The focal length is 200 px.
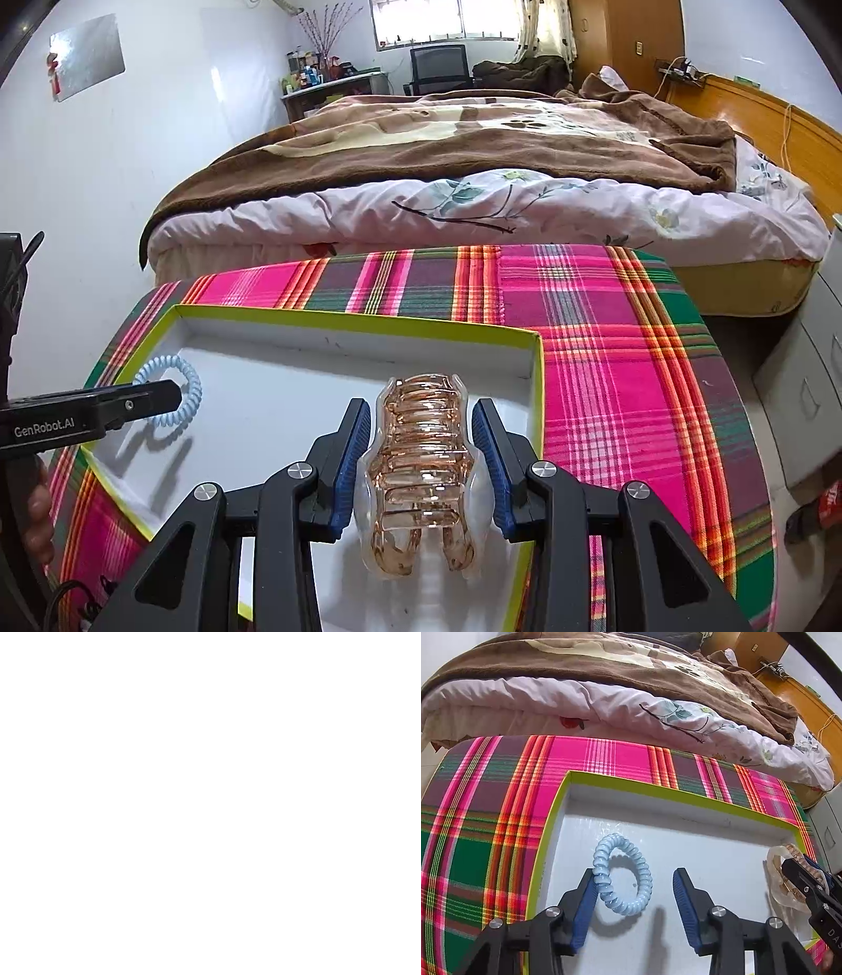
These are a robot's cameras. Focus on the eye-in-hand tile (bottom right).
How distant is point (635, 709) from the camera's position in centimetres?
43.5

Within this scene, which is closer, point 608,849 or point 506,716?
point 608,849

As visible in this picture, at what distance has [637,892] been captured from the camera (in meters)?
0.132

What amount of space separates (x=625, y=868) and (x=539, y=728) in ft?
1.454

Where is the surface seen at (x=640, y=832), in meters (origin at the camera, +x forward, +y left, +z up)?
(0.165, -0.007, -0.024)

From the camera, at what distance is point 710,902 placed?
80mm

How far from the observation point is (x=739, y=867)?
0.559ft

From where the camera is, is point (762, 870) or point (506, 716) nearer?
point (762, 870)

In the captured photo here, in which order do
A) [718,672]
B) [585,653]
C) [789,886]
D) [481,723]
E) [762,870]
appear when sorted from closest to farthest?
[789,886] → [762,870] → [481,723] → [585,653] → [718,672]

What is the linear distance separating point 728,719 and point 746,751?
124 millimetres

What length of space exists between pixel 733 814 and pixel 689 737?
355 millimetres

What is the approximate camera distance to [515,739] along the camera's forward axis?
0.196 m

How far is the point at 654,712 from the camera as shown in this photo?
0.445m

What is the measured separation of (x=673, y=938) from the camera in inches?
4.70

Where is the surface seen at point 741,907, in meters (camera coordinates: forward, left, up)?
(0.145, -0.101, -0.094)

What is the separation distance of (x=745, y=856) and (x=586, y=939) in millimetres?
172

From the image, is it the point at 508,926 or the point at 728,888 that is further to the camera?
the point at 728,888

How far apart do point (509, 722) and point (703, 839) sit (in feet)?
1.660

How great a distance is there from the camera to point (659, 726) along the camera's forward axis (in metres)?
0.457

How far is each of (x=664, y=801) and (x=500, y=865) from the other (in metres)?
0.140

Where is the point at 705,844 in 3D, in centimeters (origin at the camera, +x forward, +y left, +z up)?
(17.5, -6.9, -3.7)

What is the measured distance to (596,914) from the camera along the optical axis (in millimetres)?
120

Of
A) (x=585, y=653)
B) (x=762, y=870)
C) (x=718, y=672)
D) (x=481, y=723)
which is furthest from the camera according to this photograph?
(x=718, y=672)
